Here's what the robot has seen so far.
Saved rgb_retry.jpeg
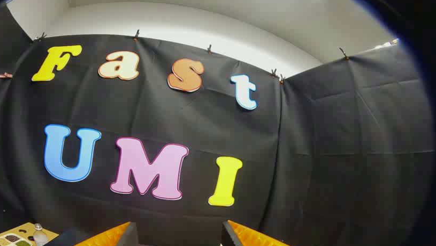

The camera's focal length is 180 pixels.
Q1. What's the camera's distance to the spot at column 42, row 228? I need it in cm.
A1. Around 39.4 cm.

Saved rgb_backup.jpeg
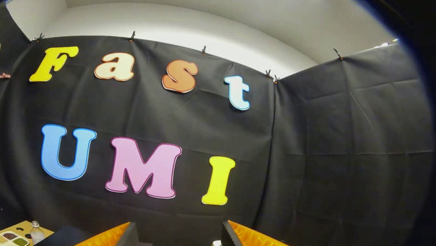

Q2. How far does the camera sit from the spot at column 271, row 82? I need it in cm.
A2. Around 132.8 cm.

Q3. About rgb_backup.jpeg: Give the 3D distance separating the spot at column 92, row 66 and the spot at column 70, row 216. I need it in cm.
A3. Around 99.9 cm.

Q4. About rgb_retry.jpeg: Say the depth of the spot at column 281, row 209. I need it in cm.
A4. Around 90.5 cm.

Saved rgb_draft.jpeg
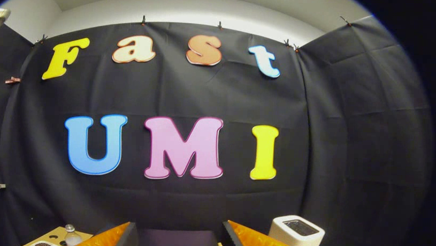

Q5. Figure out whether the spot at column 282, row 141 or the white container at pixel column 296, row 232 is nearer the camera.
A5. The white container at pixel column 296, row 232.

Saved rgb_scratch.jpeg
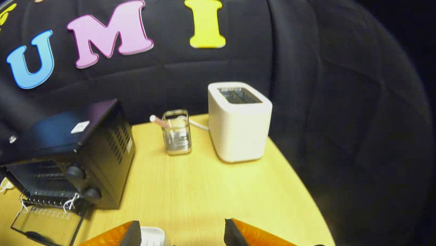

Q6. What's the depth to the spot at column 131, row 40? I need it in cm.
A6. Around 59.3 cm.

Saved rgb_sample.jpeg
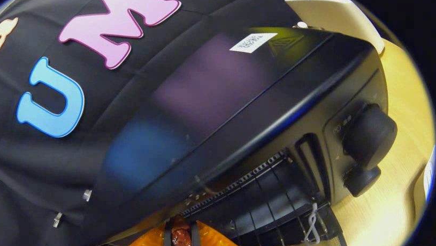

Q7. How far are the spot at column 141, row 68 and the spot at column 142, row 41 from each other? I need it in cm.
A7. Around 10.9 cm.

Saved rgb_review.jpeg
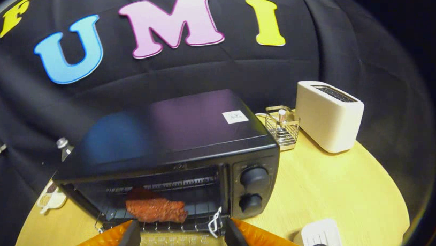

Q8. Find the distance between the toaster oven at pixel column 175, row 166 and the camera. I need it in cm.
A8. Around 18.2 cm.

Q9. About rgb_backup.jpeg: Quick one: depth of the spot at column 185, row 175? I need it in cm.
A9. Around 84.3 cm.

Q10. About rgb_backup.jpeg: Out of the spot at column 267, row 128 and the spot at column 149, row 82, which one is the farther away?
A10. The spot at column 267, row 128.

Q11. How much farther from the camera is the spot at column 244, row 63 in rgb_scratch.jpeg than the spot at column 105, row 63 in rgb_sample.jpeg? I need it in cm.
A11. 31.7 cm.

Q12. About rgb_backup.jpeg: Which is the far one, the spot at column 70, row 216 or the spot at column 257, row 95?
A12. The spot at column 257, row 95.

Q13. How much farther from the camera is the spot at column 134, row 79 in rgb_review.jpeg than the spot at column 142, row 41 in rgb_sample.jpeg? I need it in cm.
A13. 14.7 cm.

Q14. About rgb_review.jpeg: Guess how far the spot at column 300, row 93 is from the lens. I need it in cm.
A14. Around 51.3 cm.

